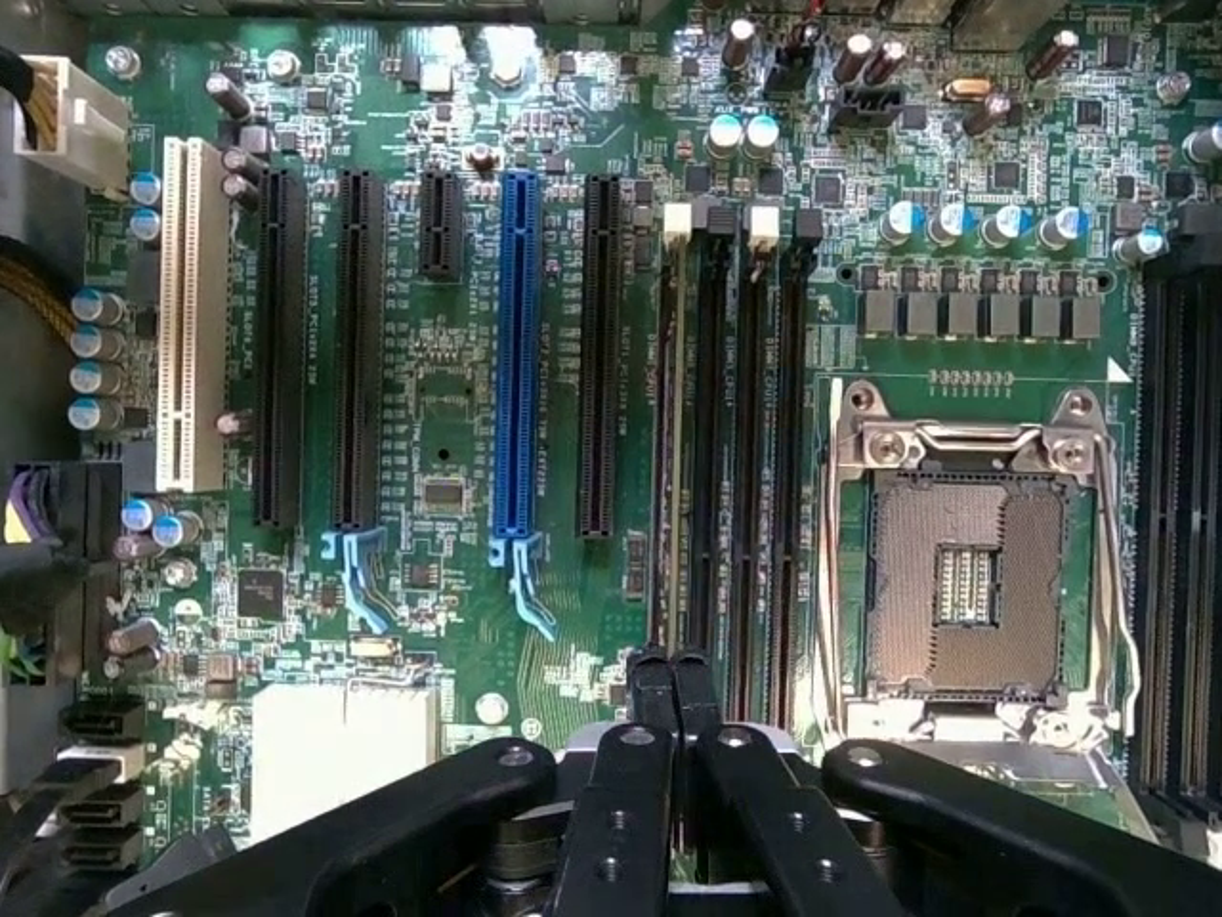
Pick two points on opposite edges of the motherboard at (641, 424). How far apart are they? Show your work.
True size ≈ 27.2 cm
Opposite edges: (85, 438), (1137, 412)
Size in the image = √((1137 - 85)² + (438 - 412)²) = 1052 px
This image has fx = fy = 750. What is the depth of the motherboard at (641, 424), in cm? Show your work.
Depth = focal length × true size / size in the image = 750 × 27.2 / 1052 = 19.4 cm
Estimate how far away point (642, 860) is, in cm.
7.7
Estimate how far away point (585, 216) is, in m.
0.18
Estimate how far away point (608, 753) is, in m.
0.11
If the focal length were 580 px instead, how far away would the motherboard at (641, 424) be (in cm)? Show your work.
Depth = focal length × true size / size in the image = 580 × 27.2 / 1052 = 15.0 cm
